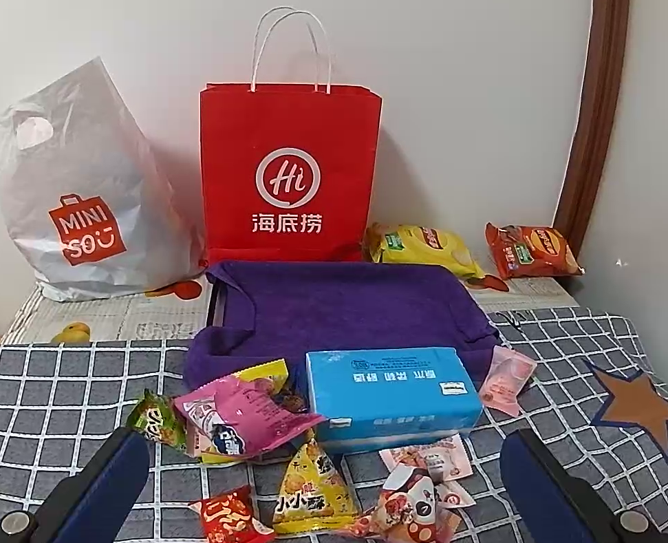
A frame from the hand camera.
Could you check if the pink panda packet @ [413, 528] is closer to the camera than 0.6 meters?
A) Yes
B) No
A

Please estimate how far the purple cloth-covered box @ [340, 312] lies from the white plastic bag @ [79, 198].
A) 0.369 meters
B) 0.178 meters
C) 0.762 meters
A

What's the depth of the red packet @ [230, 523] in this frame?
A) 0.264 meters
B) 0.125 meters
A

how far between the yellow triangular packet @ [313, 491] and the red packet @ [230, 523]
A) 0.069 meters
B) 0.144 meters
A

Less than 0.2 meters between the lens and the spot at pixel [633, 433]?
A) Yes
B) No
B

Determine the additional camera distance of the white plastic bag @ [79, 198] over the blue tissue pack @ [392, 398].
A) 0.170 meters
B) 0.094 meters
B

